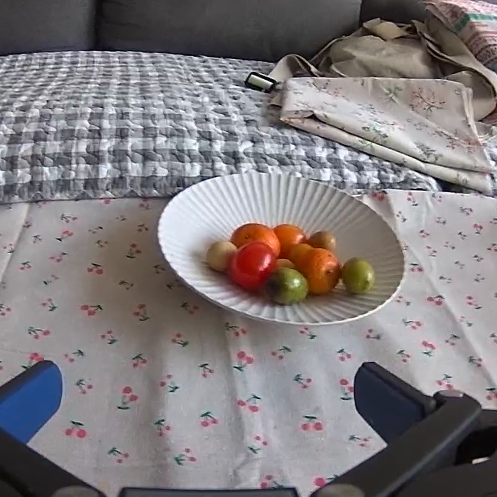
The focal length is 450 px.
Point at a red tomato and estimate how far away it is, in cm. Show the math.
Pixel: (251, 263)
Endpoints: (237, 284), (266, 244)
Span in the image = sqrt((266 - 237)^2 + (284 - 244)^2) = 49 px
Real span ≈ 3.9 cm
Distance from the camera = focal length * real span / span in the image = 450 * 3.9 / 49 = 35.8 cm
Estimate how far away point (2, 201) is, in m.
0.460
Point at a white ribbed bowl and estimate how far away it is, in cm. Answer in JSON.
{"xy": [211, 209], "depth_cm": 42.7}
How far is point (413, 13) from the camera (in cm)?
85.1
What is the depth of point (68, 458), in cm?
24.8
